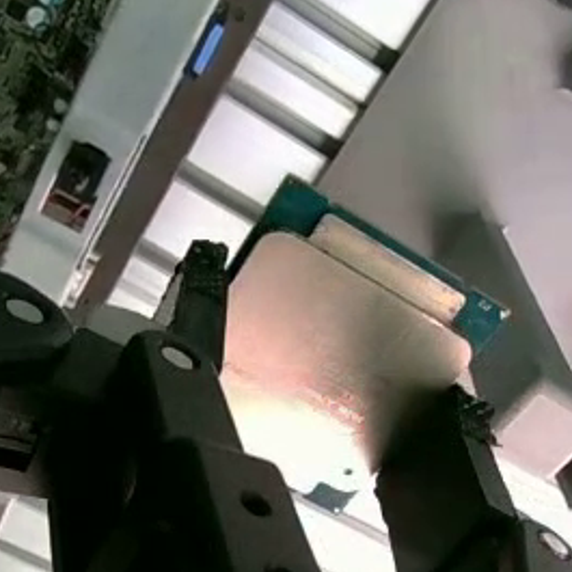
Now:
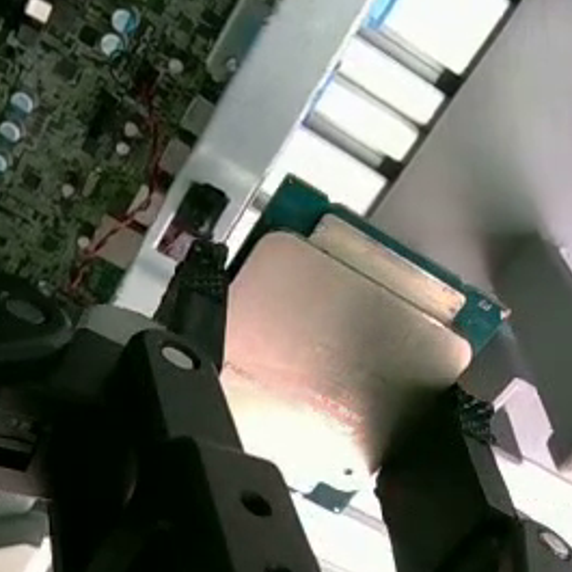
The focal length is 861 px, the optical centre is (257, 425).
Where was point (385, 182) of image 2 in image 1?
[324, 161]
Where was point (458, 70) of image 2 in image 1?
[395, 45]
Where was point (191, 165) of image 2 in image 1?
[69, 123]
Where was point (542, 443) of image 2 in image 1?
hidden
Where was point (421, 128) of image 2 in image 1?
[359, 105]
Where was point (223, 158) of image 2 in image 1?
[101, 116]
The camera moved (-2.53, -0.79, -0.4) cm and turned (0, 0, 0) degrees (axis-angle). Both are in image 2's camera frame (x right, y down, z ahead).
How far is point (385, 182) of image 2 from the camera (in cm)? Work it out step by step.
Match in image 1: (324, 161)
Lens distortion: small
With the camera's turn undone = (324, 161) rotated by (0, 0, 0) degrees = (324, 161)
Parallax in x = 324 − 385 = -61 px
Pixels from centre = 324 − 257 = 67 px
Depth = (focal length × move right − pixels from centre × move ahead) / parallax = (861 × (-2.53) − 67 × (-0.4)) / (-61) = (-2178.33 − (-26.8)) / (-61) = -2151.53 / (-61) = 35.3 cm
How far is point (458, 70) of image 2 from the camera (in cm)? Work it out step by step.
Match in image 1: (395, 45)
Lens distortion: small
With the camera's turn undone = (395, 45) rotated by (0, 0, 0) degrees = (395, 45)
Parallax in x = 395 − 458 = -63 px
Pixels from centre = 395 − 257 = 138 px
Depth = (focal length × move right − pixels from centre × move ahead) / parallax = (861 × (-2.53) − 138 × (-0.4)) / (-63) = (-2178.33 − (-55.2)) / (-63) = -2123.13 / (-63) = 33.7 cm
